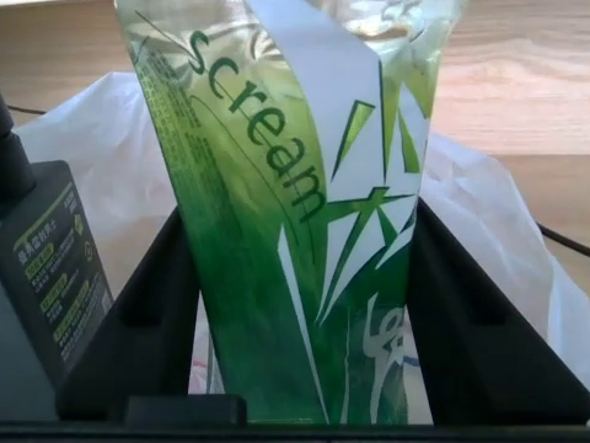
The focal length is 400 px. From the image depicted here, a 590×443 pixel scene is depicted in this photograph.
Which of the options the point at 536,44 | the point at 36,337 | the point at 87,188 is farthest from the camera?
the point at 536,44

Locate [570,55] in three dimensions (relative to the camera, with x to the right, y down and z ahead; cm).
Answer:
(22.4, -13.5, 34.3)

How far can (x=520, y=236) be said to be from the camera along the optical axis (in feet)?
0.572

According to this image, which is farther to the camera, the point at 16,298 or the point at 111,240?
the point at 111,240

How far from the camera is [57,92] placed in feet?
1.356

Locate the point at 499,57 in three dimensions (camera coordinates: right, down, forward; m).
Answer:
(0.171, -0.137, 0.349)

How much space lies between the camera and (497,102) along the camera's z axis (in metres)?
0.368

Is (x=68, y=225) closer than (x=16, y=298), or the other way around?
(x=16, y=298)

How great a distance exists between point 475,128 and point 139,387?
0.384 meters

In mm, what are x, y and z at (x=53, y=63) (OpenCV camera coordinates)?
(-245, -161, 397)

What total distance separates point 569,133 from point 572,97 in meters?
0.031

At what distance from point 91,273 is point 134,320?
8.5 centimetres

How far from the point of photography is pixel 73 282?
0.138 m

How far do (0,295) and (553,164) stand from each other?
1.309 ft

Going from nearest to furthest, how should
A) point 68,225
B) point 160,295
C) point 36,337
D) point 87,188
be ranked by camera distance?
1. point 160,295
2. point 36,337
3. point 68,225
4. point 87,188

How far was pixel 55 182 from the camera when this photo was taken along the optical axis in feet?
0.444

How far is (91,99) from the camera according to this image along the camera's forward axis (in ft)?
0.597

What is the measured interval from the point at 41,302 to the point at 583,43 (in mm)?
412

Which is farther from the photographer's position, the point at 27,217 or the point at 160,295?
the point at 27,217

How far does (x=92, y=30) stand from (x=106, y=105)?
0.812 ft

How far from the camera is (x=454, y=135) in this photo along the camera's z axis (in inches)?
15.24

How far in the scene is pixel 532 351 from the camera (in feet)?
0.253

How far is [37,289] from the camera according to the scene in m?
0.117
